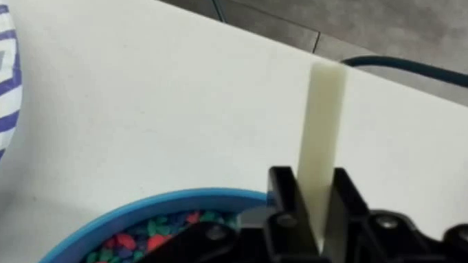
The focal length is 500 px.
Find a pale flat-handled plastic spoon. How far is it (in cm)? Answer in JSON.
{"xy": [325, 97], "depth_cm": 14.1}
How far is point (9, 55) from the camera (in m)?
0.20
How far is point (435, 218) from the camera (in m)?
0.28
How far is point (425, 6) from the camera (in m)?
1.16
